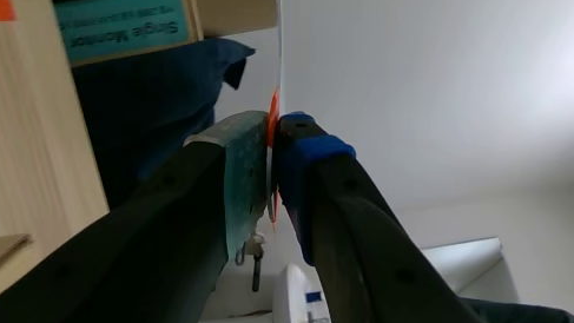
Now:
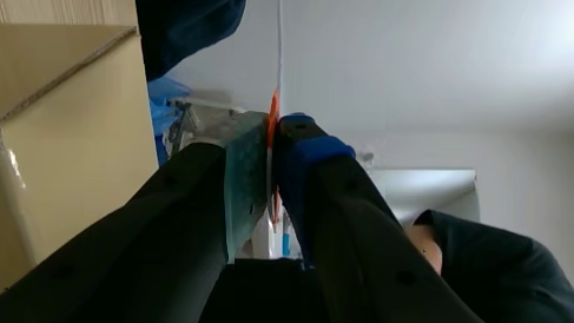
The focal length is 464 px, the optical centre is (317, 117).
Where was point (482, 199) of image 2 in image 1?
[513, 269]
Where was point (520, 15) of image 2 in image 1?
[501, 81]
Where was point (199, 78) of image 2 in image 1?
hidden
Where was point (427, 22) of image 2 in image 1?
[413, 103]
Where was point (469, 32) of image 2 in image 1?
[457, 104]
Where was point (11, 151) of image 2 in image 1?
out of view
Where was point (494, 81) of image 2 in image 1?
[495, 146]
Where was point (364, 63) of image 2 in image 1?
[362, 150]
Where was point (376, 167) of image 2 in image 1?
hidden
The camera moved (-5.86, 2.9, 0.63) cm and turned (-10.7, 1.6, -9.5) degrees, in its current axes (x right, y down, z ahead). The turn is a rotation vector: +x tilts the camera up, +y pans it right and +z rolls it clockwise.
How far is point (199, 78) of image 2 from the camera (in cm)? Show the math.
Same point in image 1: hidden, so can't triangulate
Depth ~ 208.2 cm
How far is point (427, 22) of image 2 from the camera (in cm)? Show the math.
Same point in image 1: (413, 103)
Lens distortion: small
With the camera's turn undone = (413, 103) rotated by (10.7, -1.6, 9.5) degrees = (410, 31)
Disparity in x = 410 - 427 = -17 px
Pixels from centre = 410 - 317 = 93 px
Depth = (focal length * move right - pixels from centre * move ahead) / disparity = (464 * (-5.86) - 93 * 0.63) / (-17) = (-2719.04 - 58.59) / (-17) = -2777.63 / (-17) = 163.4 cm
